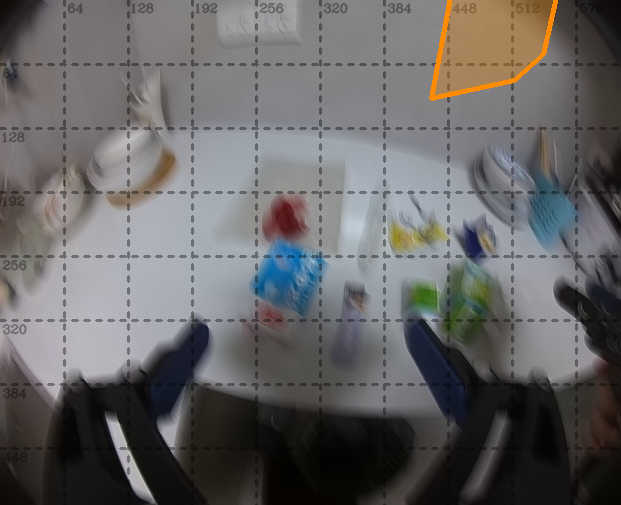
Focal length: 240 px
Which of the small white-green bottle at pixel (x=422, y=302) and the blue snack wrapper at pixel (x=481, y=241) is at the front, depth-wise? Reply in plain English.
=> The small white-green bottle is the nearer one.
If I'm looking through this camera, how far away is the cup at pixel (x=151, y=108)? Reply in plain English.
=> 41.8cm.
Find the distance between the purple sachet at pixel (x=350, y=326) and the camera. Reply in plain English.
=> 28.5cm or so.
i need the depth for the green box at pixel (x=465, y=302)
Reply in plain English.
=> The camera is 26.2cm from the green box at pixel (x=465, y=302).
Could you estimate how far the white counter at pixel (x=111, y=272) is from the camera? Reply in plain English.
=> Depth: 30.3cm.
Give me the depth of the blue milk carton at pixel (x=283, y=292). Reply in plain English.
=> Maybe 26.5cm.
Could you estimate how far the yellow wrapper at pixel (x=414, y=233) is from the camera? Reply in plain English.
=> Approximately 35.2cm.
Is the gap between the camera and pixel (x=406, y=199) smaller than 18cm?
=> No
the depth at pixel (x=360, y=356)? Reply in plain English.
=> Close to 26.9cm.
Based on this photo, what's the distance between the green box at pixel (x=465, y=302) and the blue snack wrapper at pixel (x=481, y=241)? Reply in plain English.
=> Roughly 14.2cm in a straight line.
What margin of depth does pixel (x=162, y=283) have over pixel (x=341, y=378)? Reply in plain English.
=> My estimate is 5.1cm.
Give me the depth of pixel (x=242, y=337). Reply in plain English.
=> The depth is 27.3cm.
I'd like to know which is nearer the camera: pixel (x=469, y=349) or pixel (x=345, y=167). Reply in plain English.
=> Pixel (x=469, y=349) is nearer the lens.
